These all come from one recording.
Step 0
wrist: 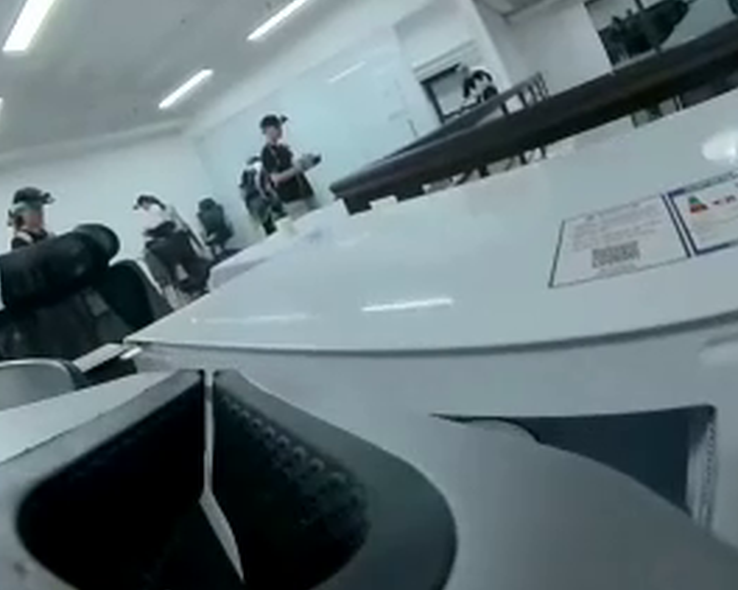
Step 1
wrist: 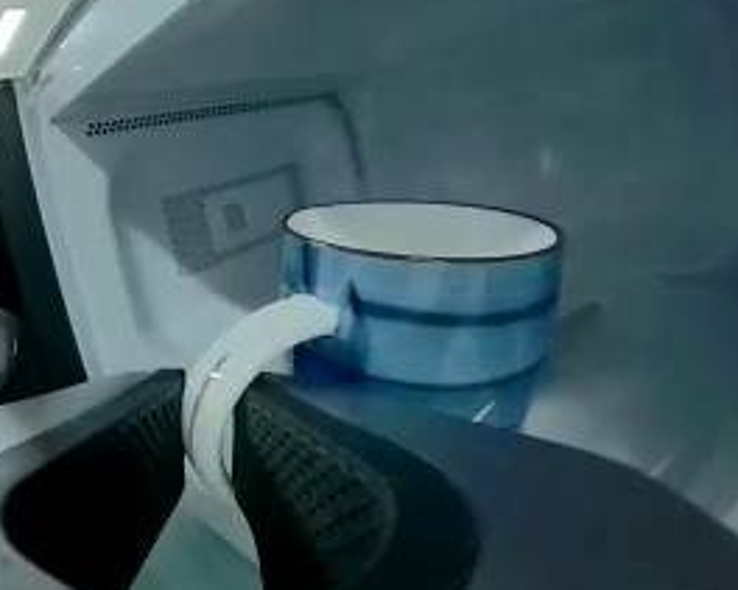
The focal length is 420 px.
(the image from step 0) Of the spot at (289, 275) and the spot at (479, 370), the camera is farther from the spot at (289, 275).
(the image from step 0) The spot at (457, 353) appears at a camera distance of 144 millimeters.
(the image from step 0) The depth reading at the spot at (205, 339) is 226 millimeters.
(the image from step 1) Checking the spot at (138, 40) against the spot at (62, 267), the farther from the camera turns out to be the spot at (62, 267).
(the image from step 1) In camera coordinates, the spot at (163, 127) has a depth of 204 millimeters.
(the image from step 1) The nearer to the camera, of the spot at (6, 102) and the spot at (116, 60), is the spot at (116, 60).
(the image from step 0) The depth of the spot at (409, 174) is 927 millimeters.
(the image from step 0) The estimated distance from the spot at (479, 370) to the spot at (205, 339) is 148 millimeters.
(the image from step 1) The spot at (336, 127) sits 337 millimeters from the camera.
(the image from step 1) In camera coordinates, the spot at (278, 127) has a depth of 291 millimeters.
